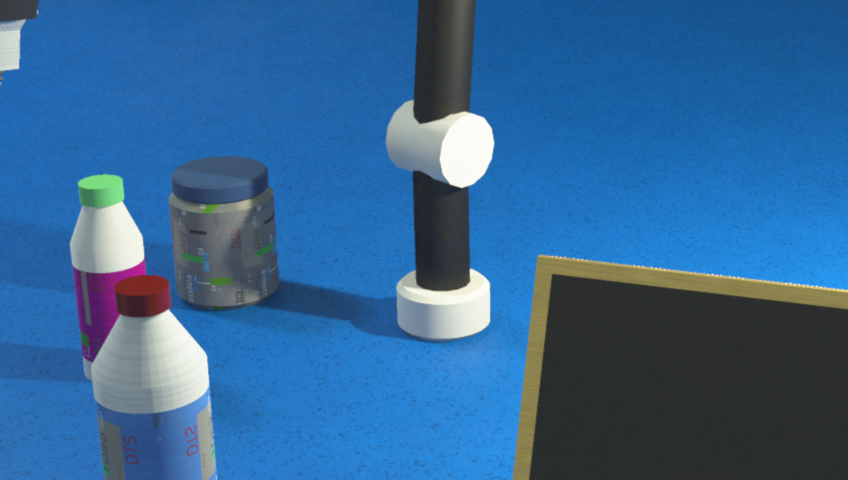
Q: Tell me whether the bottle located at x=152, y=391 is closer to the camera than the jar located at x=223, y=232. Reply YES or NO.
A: YES.
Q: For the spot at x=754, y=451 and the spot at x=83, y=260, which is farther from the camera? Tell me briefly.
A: That would be the spot at x=83, y=260.
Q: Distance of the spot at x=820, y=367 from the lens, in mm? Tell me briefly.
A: Close to 802 millimetres.
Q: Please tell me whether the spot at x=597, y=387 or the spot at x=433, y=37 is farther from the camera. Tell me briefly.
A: I'd go with the spot at x=433, y=37.
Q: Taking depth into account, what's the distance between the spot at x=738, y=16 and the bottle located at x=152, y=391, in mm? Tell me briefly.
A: Just about 1370 millimetres.
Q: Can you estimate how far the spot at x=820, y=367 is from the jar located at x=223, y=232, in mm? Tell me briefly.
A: They're about 554 millimetres apart.
